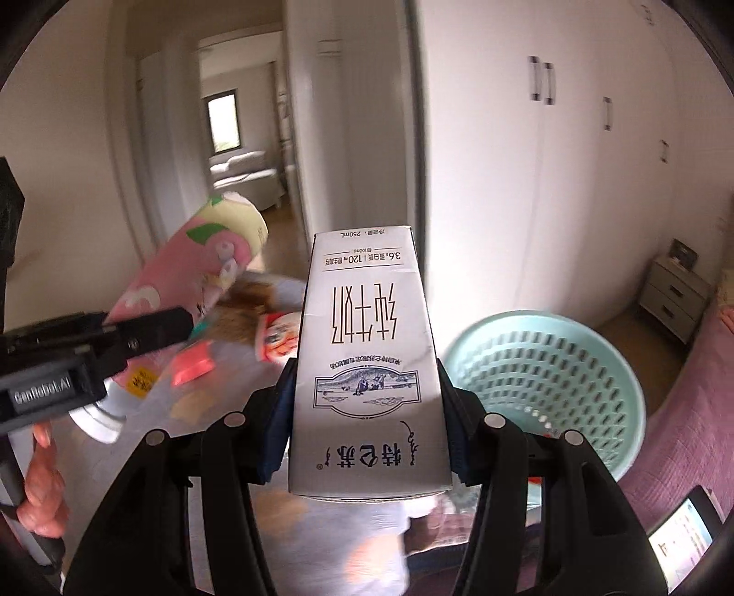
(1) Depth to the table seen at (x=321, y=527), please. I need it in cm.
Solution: The distance between the lens and the table seen at (x=321, y=527) is 15 cm.
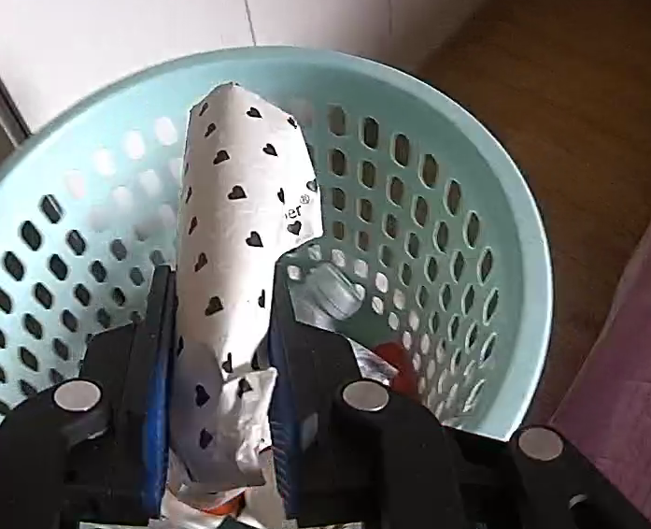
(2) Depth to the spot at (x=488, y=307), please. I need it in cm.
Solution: The distance between the lens and the spot at (x=488, y=307) is 24 cm.
